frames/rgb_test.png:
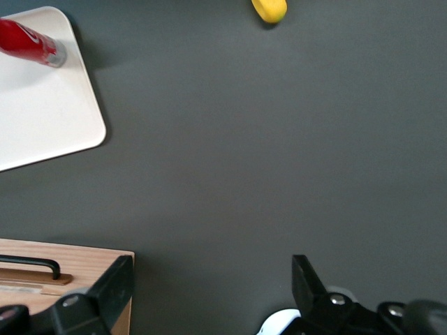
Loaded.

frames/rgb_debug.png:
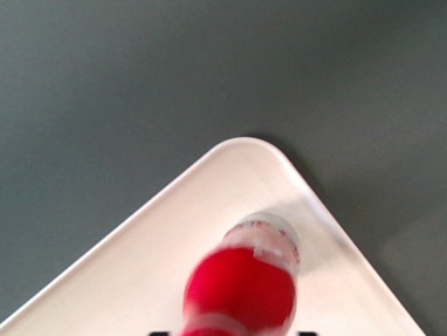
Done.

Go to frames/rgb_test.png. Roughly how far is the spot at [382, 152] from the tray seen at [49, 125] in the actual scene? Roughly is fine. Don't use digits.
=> seventy centimetres
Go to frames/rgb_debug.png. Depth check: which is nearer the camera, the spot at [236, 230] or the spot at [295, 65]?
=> the spot at [236, 230]
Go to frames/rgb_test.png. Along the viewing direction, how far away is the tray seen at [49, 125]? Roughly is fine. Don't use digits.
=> fifty-three centimetres
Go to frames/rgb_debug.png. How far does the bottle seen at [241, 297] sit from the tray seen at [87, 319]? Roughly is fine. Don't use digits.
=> twenty centimetres
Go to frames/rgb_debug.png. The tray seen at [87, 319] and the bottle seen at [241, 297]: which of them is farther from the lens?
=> the tray
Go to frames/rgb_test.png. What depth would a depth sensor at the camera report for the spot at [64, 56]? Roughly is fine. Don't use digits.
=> fifty centimetres
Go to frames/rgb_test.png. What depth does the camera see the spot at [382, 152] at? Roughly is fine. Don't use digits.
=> fifty-eight centimetres
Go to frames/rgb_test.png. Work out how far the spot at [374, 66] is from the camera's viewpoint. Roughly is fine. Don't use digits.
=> fifty-five centimetres
